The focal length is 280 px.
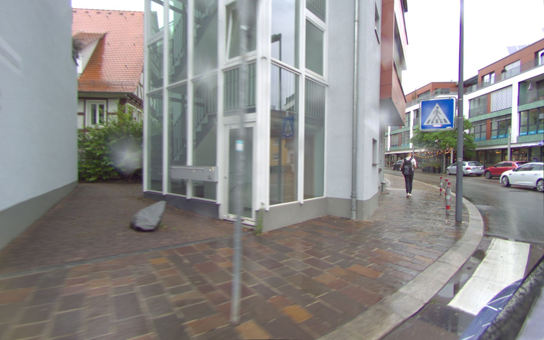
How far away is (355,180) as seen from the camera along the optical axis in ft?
22.8

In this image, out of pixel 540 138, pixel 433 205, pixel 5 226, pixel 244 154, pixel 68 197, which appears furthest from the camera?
pixel 540 138

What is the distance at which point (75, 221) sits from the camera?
5.74m

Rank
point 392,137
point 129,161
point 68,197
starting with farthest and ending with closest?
point 392,137
point 129,161
point 68,197

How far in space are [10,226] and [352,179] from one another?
6801mm

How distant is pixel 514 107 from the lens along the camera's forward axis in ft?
93.1

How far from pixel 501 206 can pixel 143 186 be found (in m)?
11.7

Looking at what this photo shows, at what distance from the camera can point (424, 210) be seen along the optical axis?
26.3 feet

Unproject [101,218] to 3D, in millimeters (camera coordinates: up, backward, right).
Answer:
(-1075, -6053, -3583)

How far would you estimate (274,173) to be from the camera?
894 cm

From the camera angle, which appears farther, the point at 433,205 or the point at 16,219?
the point at 433,205

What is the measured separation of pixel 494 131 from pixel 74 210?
44.3 metres

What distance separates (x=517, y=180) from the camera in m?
15.8

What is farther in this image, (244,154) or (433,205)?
(433,205)

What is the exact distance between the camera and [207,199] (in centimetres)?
678

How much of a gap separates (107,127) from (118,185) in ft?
9.14

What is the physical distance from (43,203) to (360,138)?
24.4 feet

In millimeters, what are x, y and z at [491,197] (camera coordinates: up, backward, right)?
(-1222, -11706, 9275)

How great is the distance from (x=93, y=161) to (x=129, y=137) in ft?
5.86

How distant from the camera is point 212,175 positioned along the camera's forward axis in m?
6.36

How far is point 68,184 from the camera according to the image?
29.6 ft

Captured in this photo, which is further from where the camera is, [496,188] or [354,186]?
[496,188]

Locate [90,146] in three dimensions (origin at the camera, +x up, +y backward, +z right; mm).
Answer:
(835, -12285, -7777)
